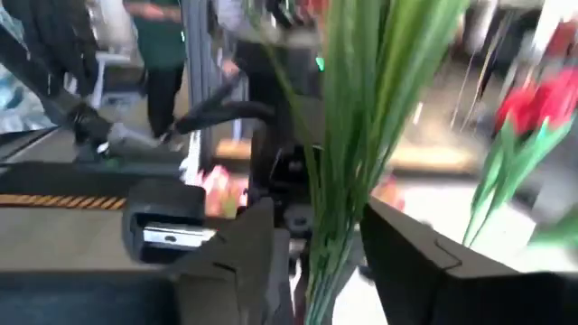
how much further is the spot at <23, 204> than the spot at <517, 153> from the cam
=> 1384 millimeters.
For the spot at <73, 218> and the spot at <283, 214>, how much farther from the camera is the first?
=> 1448 millimeters.
How far from the camera would you say the spot at <281, 231> is?
=> 152 millimeters.
